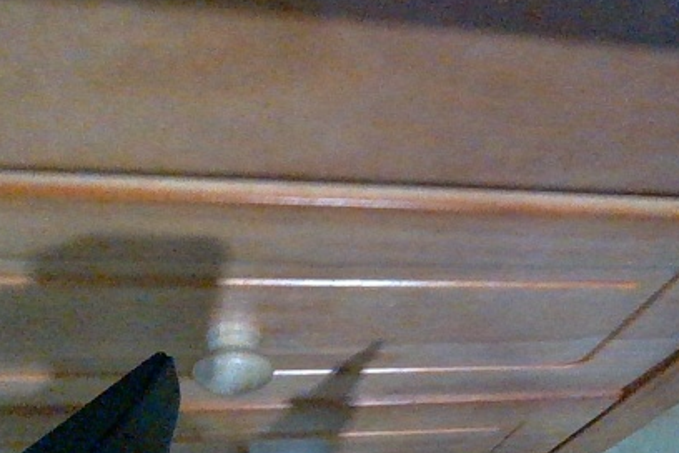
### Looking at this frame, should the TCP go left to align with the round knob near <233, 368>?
yes

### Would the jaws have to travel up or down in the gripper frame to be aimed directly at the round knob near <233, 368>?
down

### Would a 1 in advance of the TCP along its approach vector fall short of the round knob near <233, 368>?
yes

